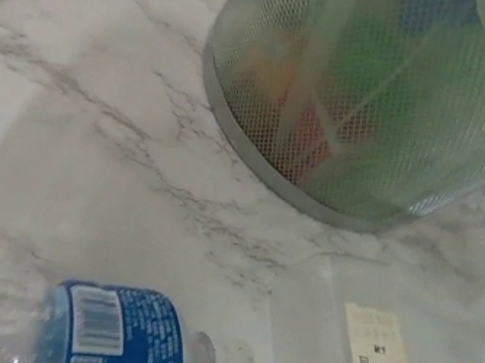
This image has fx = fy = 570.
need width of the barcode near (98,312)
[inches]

0.7

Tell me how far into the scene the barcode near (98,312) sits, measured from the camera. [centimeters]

21.5

